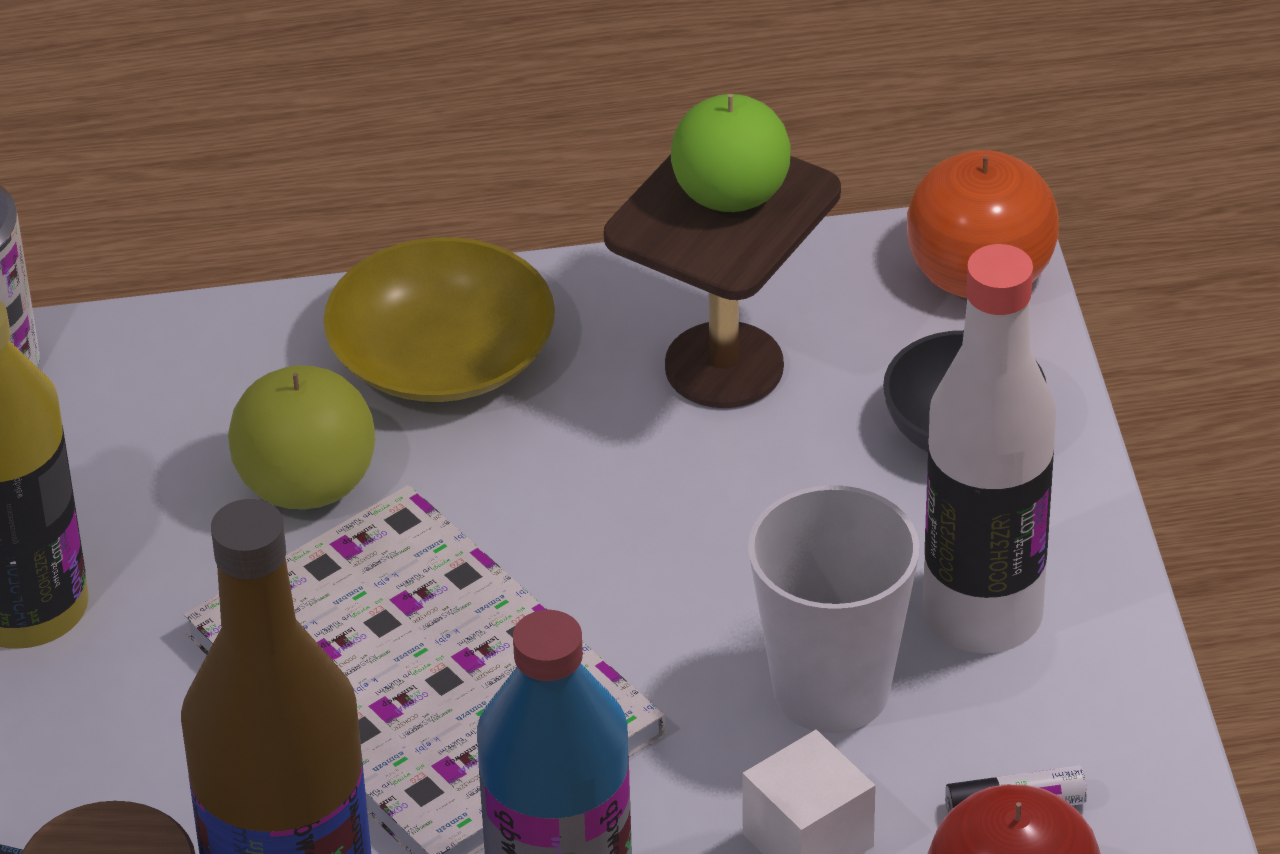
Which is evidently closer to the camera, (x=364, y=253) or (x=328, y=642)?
(x=328, y=642)

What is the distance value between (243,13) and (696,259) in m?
1.411

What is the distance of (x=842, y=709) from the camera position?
6.967 feet

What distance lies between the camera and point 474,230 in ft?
11.038

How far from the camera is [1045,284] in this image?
2.364 m

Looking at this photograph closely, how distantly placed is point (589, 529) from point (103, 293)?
3.795 ft

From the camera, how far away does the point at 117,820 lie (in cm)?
194.2

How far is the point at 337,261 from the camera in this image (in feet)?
10.966

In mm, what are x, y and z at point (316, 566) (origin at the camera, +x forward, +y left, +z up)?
(2204, 162, -70)

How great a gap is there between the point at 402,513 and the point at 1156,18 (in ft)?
4.768

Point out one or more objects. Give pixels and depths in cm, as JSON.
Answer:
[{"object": "cup", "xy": [832, 601], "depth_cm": 215.7}, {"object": "bottle", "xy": [270, 712], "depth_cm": 186.9}]

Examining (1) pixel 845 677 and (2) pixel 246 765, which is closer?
(2) pixel 246 765

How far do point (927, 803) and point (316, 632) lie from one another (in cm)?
31.4

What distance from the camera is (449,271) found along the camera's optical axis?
2.359 metres

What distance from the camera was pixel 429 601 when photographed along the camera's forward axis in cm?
218.5

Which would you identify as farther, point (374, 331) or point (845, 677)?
point (374, 331)

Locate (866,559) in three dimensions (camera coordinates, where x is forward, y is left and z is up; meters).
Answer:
(2.134, -0.110, -0.064)

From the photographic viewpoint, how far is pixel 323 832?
1915 millimetres
